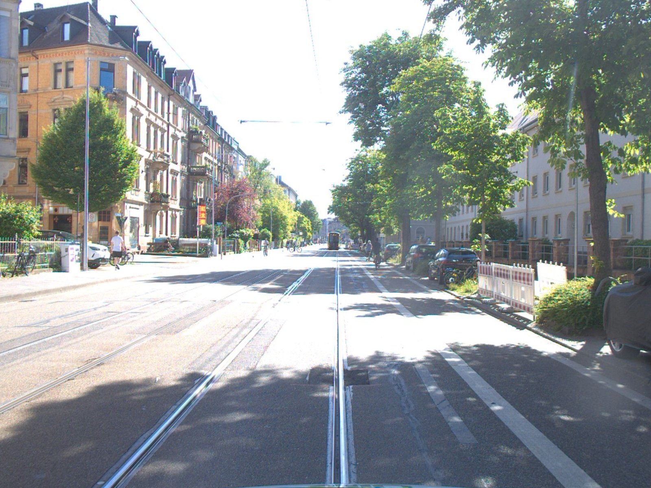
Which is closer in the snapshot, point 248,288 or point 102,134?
point 248,288

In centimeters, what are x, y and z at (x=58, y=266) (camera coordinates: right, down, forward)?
(-1055, 84, 2596)

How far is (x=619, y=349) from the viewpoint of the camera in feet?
32.4

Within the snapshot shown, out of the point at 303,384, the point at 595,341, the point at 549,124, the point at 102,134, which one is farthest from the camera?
the point at 102,134

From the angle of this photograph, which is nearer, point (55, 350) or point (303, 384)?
point (303, 384)

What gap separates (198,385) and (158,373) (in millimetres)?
638

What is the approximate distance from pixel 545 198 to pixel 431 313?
117ft

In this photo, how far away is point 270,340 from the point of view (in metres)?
10.3

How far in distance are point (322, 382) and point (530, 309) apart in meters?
9.08

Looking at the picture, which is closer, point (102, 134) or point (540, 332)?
point (540, 332)

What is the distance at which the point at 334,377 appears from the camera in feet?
24.8

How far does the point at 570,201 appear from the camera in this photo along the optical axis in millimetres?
42461

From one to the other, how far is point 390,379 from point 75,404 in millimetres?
3321

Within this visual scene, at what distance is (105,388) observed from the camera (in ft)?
21.9

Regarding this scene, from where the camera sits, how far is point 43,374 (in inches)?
294

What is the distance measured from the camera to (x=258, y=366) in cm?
816

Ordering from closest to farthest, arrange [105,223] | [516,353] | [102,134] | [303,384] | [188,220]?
[303,384] < [516,353] < [102,134] < [105,223] < [188,220]

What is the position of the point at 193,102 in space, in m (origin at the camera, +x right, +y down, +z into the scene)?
(-15.61, -15.99, 77.87)

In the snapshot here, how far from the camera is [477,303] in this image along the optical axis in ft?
60.7

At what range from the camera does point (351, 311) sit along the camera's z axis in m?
14.6

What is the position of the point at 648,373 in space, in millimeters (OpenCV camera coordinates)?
(4148, 1593, 8449)

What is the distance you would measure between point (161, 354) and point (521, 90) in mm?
9051

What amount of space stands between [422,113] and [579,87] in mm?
19051
